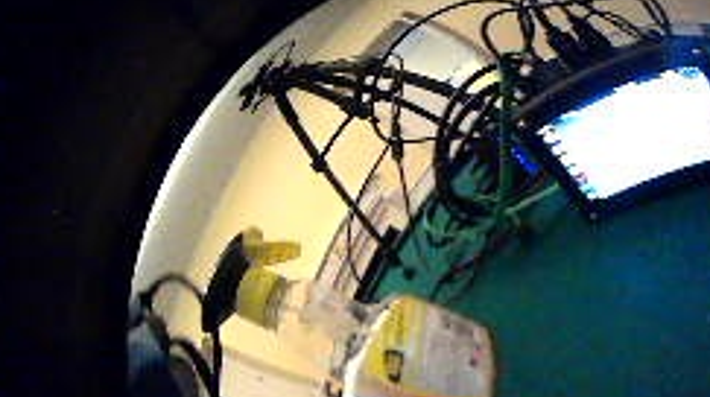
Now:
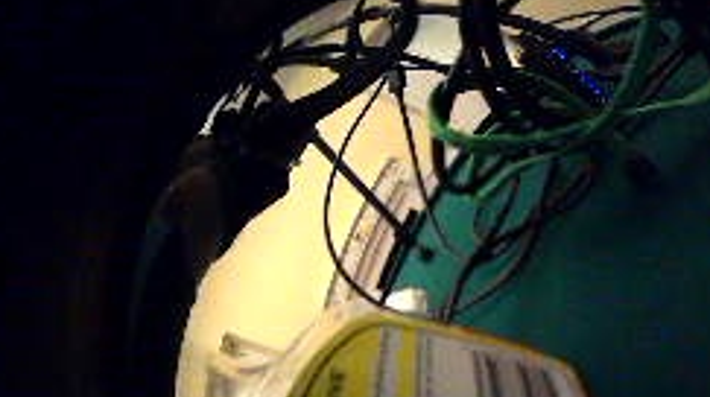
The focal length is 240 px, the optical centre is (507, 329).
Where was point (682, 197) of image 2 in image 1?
[544, 245]
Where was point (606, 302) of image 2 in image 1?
[504, 298]
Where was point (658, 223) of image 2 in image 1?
[531, 260]
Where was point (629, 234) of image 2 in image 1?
[519, 266]
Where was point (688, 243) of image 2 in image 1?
[539, 269]
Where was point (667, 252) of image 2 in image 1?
[530, 274]
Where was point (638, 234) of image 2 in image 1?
[522, 266]
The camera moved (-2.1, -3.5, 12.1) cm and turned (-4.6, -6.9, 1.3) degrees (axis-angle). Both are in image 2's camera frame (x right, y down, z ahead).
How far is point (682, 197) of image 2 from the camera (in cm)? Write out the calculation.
Match in image 1: (544, 245)
Lens distortion: too large to triangulate
Estimated depth ≈ 7.7 cm
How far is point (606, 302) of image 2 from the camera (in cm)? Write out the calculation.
Match in image 1: (504, 298)
Lens distortion: small
Corrected for the turn = (504, 298) rotated by (4.6, 6.9, -1.3) degrees = (532, 278)
Parallax in x = 532 - 606 = -74 px
Pixels from centre = 532 - 507 = 25 px
Depth = (focal length · move right - pixels from centre · move ahead) / parallax = (240 · (-2.1) - 25 · 12.1) / (-74) = (-504 - 302.5) / (-74) = -806.5 / (-74) = 10.9 cm
